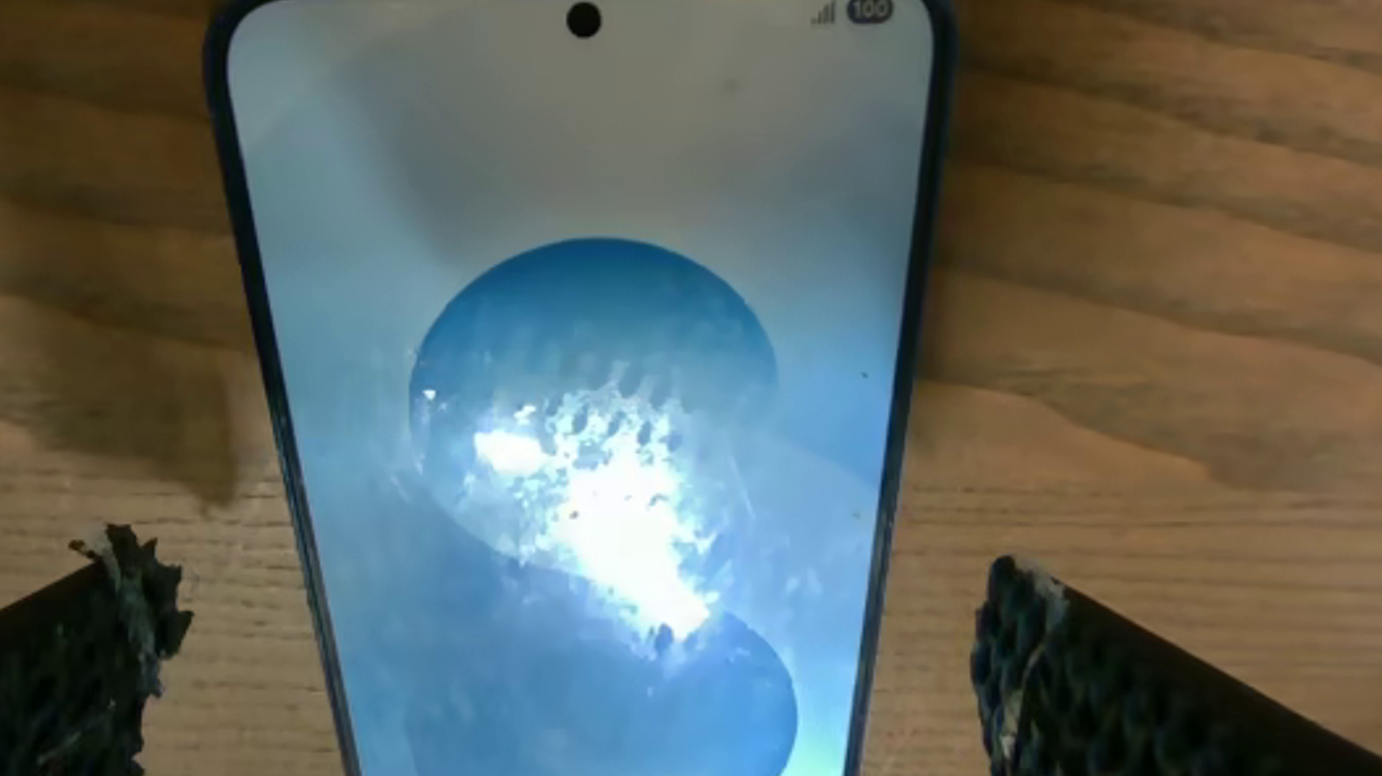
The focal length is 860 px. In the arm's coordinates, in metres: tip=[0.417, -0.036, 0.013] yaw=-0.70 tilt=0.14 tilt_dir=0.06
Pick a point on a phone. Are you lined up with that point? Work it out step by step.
Phone: pixel (580, 163)
Going straight down, the gripper lands at: (564, 546)
Error right in the image: about 0.001 m
Error up in the image: about 0.048 m
Image right, in the arm's axes = (cos(yaw), sin(yaw)) = (cos(-0.70), sin(-0.70)) = (0.765, -0.644)
Image up, in the arm's axes = (-sin(yaw), cos(yaw)) = (0.644, 0.765)
Move = error right * image right + error up * image up = 0.001 * (0.765, -0.644) + 0.048 * (0.644, 0.765) = (0.032, 0.036) m
New position = tip + move = (0.417, -0.036) + (0.032, 0.036) = (0.449, 0.000) m
Distance to move = sqrt(0.032^2 + 0.036^2) = 0.048 m
Lined up (within 0.02 m)? 0.048 >= 0.02, so no
